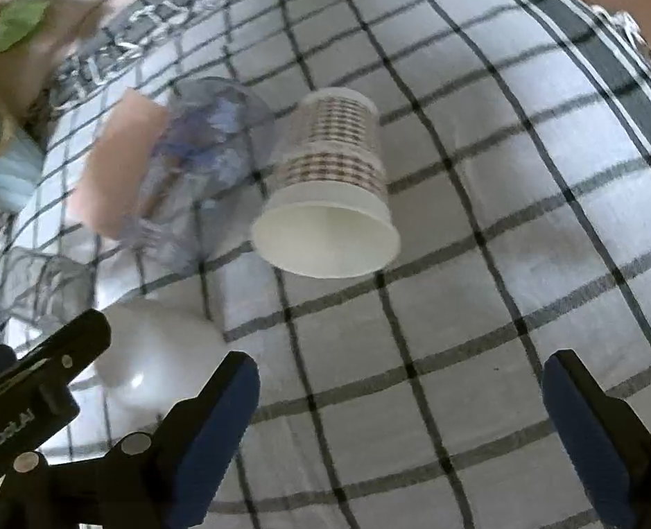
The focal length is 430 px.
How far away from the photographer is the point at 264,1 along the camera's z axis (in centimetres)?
39.0

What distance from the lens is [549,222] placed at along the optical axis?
207 millimetres

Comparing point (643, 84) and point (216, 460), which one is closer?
point (216, 460)

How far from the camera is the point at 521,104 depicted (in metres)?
0.24

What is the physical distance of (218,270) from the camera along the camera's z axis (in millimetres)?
283

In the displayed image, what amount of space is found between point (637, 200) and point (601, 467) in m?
0.19

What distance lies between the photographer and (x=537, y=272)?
0.662 ft

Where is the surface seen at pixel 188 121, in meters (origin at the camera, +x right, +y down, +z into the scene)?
(-0.087, -0.086, 0.246)

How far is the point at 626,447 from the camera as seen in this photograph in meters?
0.06

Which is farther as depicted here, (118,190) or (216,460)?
(118,190)

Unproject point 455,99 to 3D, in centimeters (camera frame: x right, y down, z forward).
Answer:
(8.3, -10.8, 25.6)

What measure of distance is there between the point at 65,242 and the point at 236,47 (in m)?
0.26

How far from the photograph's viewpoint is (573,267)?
0.638 ft

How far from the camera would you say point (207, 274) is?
286 mm

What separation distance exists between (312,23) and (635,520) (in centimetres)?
39.8

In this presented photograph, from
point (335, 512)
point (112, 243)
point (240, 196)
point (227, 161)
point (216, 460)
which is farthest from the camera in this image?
point (112, 243)

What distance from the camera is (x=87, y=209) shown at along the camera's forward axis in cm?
29.2

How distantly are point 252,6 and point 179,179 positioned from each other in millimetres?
270

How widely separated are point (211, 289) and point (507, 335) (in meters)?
0.19

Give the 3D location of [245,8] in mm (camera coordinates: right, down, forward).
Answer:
(-98, -271, 398)

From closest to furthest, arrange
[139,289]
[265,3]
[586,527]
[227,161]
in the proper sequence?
[586,527] → [227,161] → [139,289] → [265,3]

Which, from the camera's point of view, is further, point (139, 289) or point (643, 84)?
point (139, 289)

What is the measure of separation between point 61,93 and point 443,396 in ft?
1.91
